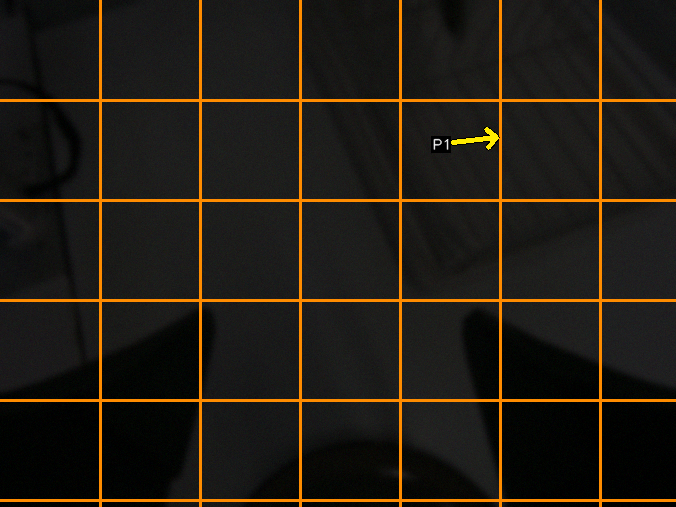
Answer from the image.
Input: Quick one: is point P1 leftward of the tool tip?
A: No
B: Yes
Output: A
